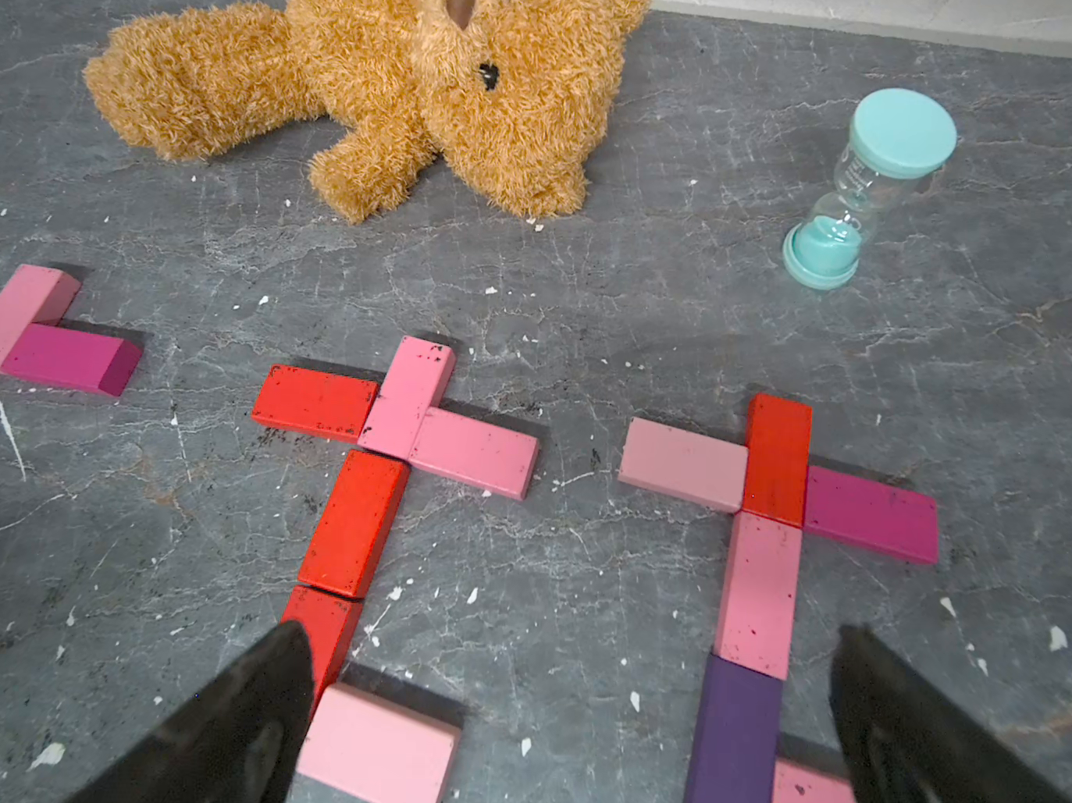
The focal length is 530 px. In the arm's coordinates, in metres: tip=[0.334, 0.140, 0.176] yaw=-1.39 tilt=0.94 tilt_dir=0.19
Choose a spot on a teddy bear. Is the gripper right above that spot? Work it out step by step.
Teddy bear: at (452, 40)
Where the gripper would land: (584, 643)
Offset right in the image ~ -0.068 m
Offset up in the image ~ 0.251 m
Image right, in the arm's axes = (cos(yaw), sin(yaw)) = (cos(-1.39), sin(-1.39)) = (0.180, -0.984)
Image up, in the arm's axes = (-sin(yaw), cos(yaw)) = (0.984, 0.180)
Move = offset right * image right + offset up * image up = -0.068 * (0.180, -0.984) + 0.251 * (0.984, 0.180) = (0.235, 0.112) m
Target = tip + move = (0.334, 0.140) + (0.235, 0.112) = (0.569, 0.252) m
Distance to move = sqrt(0.235**2 + 0.112**2) = 0.260 m
Lined up (within 0.02 m)? 0.260 >= 0.02, so no
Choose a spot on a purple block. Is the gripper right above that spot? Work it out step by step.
Purple block: at (733, 759)
Where the gripper would land: (584, 643)
Offset right in the image ~ 0.060 m
Offset up in the image ~ -0.038 m
Image right, in the arm's axes = (cos(yaw), sin(yaw)) = (cos(-1.39), sin(-1.39)) = (0.180, -0.984)
Image up, in the arm's axes = (-sin(yaw), cos(yaw)) = (0.984, 0.180)
Move = offset right * image right + offset up * image up = 0.060 * (0.180, -0.984) + (-0.038) * (0.984, 0.180) = (-0.027, -0.066) m
Target = tip + move = (0.334, 0.140) + (-0.027, -0.066) = (0.307, 0.074) m
Distance to move = sqrt((-0.027)**2 + (-0.066)**2) = 0.071 m
Lined up (within 0.02 m)? 0.071 >= 0.02, so no
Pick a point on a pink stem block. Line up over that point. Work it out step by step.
Pink stem block: at (40, 291)
Where the gripper would land: (584, 643)
Offset right in the image ~ -0.319 m
Offset up in the image ~ 0.167 m
Image right, in the arm's axes = (cos(yaw), sin(yaw)) = (cos(-1.39), sin(-1.39)) = (0.180, -0.984)
Image up, in the arm's axes = (-sin(yaw), cos(yaw)) = (0.984, 0.180)
Move = offset right * image right + offset up * image up = -0.319 * (0.180, -0.984) + 0.167 * (0.984, 0.180) = (0.107, 0.344) m
Target = tip + move = (0.334, 0.140) + (0.107, 0.344) = (0.441, 0.484) m
Distance to move = sqrt(0.107**2 + 0.344**2) = 0.360 m
Lined up already (within 0.02 m)? 0.360 >= 0.02, so no
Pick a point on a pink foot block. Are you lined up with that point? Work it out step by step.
Pink foot block: at (884, 518)
Where the gripper would land: (584, 643)
Offset right in the image ~ 0.141 m
Offset up in the image ~ 0.050 m
Image right, in the arm's axes = (cos(yaw), sin(yaw)) = (cos(-1.39), sin(-1.39)) = (0.180, -0.984)
Image up, in the arm's axes = (-sin(yaw), cos(yaw)) = (0.984, 0.180)
Move = offset right * image right + offset up * image up = 0.141 * (0.180, -0.984) + 0.050 * (0.984, 0.180) = (0.075, -0.130) m
Target = tip + move = (0.334, 0.140) + (0.075, -0.130) = (0.409, 0.010) m
Distance to move = sqrt(0.075**2 + (-0.130)**2) = 0.150 m
Lined up (within 0.02 m)? 0.150 >= 0.02, so no
